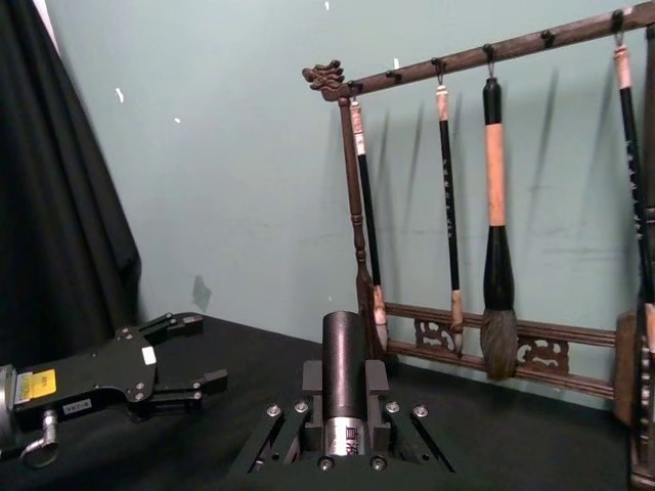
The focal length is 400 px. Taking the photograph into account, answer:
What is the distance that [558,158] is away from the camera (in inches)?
13.82

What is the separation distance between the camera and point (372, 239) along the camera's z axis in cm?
40.8

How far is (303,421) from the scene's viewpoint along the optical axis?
13.1 centimetres

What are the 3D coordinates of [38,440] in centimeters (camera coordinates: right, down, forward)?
(-20.0, 13.5, 27.8)

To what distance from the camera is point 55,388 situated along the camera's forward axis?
11.69 inches

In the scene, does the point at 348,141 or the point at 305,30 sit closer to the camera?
the point at 348,141

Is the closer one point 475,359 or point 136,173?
point 475,359

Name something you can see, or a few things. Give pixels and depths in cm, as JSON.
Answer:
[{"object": "black curtain", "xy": [61, 205], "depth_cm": 84.1}]

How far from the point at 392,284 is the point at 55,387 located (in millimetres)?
352

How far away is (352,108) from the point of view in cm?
38.3

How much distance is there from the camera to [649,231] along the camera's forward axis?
278 mm

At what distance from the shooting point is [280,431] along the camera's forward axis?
0.409 feet

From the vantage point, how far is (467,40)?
0.378 metres

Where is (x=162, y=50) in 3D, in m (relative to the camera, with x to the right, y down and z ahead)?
(-0.277, -0.332, 0.678)

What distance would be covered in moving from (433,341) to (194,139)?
515 millimetres

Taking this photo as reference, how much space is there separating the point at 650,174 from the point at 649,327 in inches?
4.30

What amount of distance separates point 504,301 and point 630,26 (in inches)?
8.22

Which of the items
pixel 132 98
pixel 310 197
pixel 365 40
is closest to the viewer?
pixel 365 40
